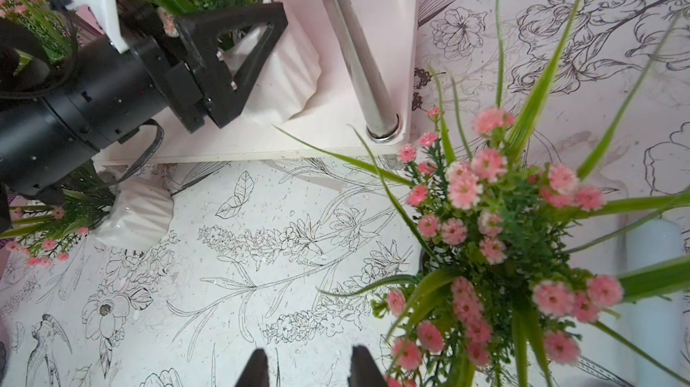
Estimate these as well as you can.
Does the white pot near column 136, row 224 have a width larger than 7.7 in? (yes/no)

No.

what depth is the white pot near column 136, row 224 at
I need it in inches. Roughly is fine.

16

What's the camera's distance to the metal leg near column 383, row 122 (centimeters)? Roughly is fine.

25

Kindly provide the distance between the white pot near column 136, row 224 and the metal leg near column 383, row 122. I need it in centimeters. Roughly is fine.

33

